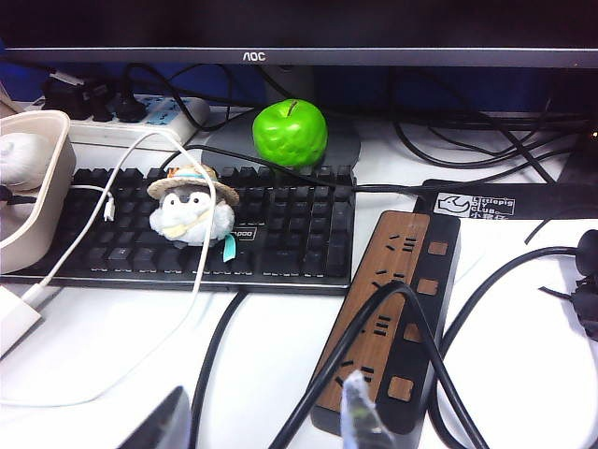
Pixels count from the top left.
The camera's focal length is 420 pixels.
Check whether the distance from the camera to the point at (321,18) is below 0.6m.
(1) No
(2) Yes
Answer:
2
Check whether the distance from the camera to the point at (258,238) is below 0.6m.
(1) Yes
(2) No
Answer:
1
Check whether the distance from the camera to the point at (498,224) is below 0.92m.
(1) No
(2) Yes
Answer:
2
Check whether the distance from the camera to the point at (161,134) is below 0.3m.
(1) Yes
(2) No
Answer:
2
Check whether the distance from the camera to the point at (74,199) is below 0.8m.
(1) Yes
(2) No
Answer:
1
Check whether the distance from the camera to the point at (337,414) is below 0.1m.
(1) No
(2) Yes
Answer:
1
